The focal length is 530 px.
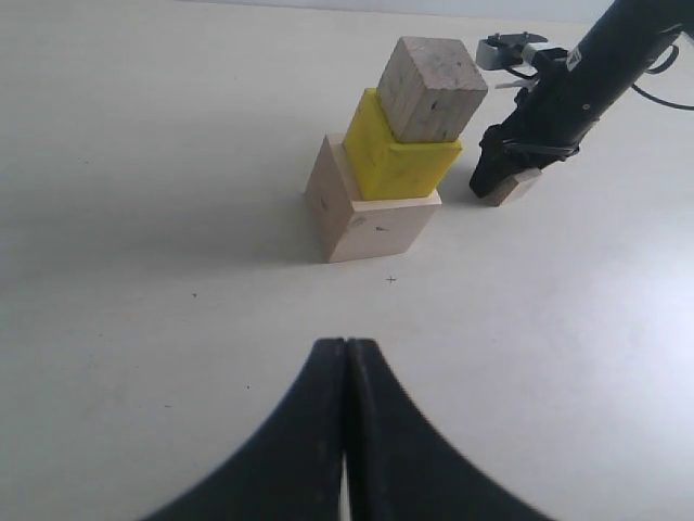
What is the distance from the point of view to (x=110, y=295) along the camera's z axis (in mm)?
395

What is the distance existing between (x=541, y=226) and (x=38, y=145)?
0.480m

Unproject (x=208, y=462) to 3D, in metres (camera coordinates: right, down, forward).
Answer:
(-0.089, 0.148, 0.352)

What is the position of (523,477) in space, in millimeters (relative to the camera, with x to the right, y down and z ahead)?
(134, 181, 406)

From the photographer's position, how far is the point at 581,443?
0.435 meters

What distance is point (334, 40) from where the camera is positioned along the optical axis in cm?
64.3

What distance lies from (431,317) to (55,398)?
0.287m

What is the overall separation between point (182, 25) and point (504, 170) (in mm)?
374

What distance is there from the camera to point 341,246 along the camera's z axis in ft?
1.455

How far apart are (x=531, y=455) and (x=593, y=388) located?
9.5 centimetres

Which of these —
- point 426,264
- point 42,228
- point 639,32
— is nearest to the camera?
point 639,32

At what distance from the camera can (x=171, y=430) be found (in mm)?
356

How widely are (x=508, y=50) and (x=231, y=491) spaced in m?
0.495

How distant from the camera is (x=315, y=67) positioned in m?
0.605

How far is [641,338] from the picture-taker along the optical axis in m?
0.516

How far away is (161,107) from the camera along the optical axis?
1.670ft

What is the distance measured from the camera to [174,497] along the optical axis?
1.100 ft

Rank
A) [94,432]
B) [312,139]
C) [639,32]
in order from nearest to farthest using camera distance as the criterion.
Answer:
[94,432] < [639,32] < [312,139]

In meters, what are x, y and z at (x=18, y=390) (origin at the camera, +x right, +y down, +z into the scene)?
(-0.208, 0.098, 0.345)

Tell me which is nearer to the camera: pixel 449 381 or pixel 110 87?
pixel 449 381

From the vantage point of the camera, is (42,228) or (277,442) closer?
(277,442)

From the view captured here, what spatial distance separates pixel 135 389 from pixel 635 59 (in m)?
0.422

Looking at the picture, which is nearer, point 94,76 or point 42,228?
point 42,228
